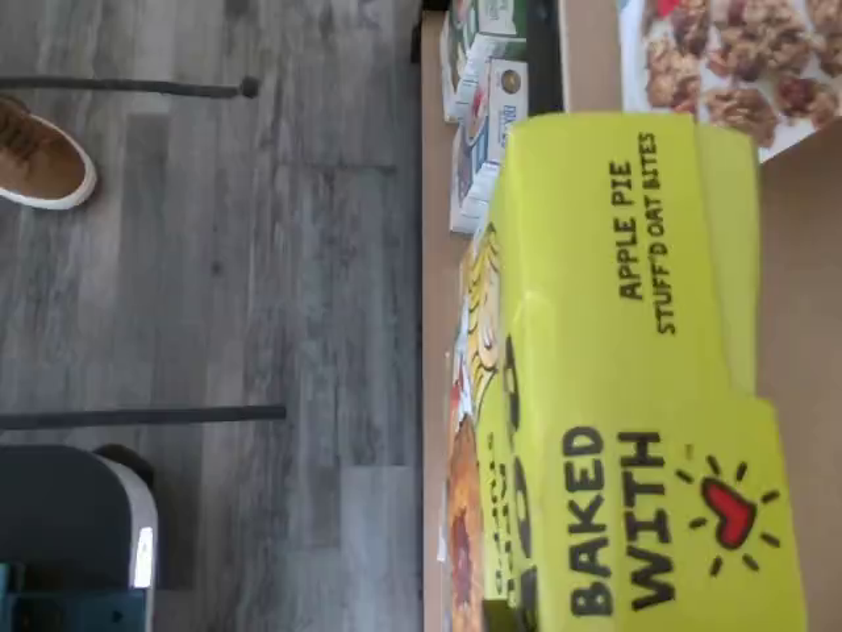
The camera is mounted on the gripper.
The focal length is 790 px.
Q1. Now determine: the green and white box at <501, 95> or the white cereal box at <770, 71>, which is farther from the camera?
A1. The green and white box.

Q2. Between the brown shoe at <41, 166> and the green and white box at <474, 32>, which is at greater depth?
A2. The brown shoe.

